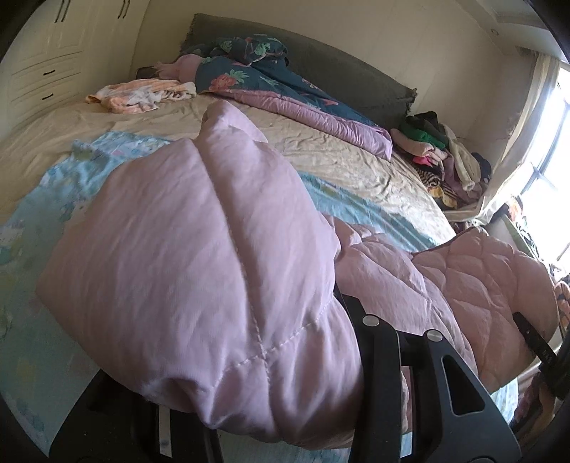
The point at (355, 383) is at a depth of 5.2 cm.
The camera sees the point at (383, 160) at a depth of 113.1 cm.
Between the point at (441, 230) and the point at (153, 60), the one that comes first in depth is the point at (441, 230).
Comparing the point at (194, 86) with the point at (362, 83), the nearer to the camera is the point at (194, 86).
Between the point at (441, 230) and the point at (153, 60), the distance is 279.8 cm.
